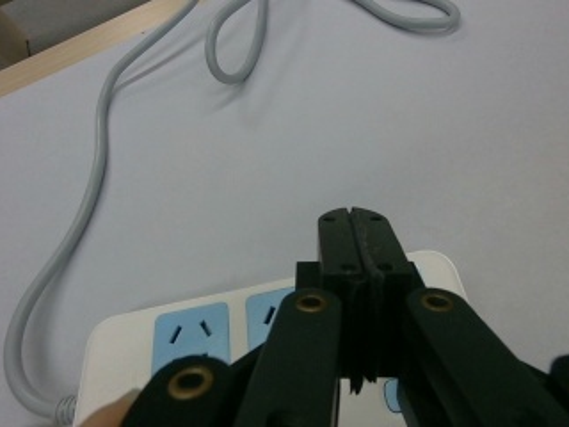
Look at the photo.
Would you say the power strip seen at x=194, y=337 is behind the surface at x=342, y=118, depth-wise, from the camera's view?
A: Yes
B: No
B
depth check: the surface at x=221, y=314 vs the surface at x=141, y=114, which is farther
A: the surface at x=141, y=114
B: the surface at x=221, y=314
A
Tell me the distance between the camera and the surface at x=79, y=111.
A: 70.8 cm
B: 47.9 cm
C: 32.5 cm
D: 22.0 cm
C
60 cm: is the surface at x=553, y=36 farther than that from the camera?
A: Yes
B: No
B
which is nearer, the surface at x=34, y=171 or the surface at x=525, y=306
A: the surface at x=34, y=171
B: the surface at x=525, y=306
B
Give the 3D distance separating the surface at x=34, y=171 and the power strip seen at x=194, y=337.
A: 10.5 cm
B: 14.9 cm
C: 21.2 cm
C
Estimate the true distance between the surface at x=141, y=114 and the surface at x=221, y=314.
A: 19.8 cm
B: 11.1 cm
A
